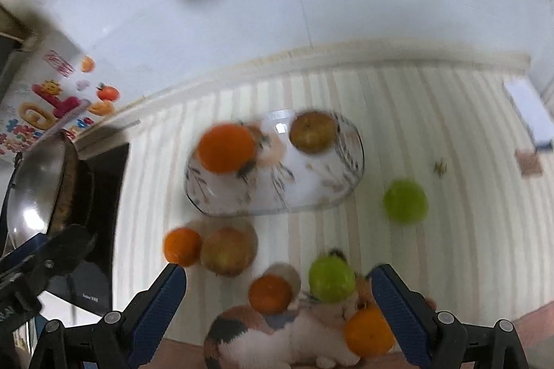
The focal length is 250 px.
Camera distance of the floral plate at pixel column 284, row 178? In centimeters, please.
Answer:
35.8 centimeters
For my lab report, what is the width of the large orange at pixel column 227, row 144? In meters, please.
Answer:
0.084 meters
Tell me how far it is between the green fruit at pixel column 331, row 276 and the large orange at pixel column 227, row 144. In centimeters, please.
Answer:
22.1 centimeters
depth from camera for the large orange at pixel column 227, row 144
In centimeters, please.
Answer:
33.4 centimeters
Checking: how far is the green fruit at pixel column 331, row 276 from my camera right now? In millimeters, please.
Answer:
263 millimeters
